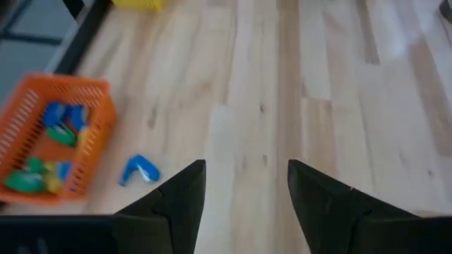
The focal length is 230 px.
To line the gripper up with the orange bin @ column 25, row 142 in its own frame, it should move 268mm left and 59mm down.
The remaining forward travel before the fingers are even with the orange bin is 168mm.
